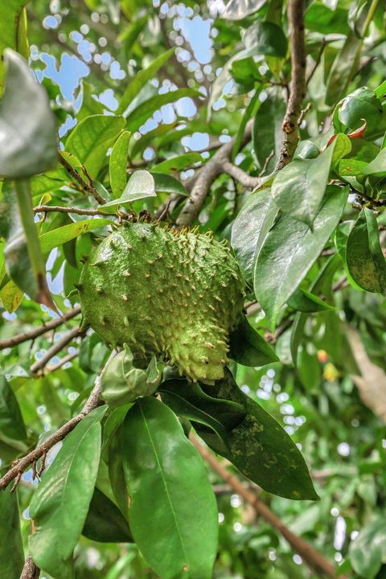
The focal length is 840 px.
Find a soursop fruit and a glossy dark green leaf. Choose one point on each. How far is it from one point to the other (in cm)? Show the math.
Soursop fruit: at (165, 297), depth ≈ 77.4 cm
Glossy dark green leaf: at (294, 252), depth ≈ 66.7 cm
Offset across the image ≈ 11.2 cm
Depth offset = 77.4 − 66.7 = 10.7 cm
Total distance = √(offset across the image² + depth offset²) = √(11.2² + 10.7²) = 15.5 cm
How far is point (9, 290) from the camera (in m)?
0.82
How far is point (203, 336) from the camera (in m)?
0.75
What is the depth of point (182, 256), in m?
0.80
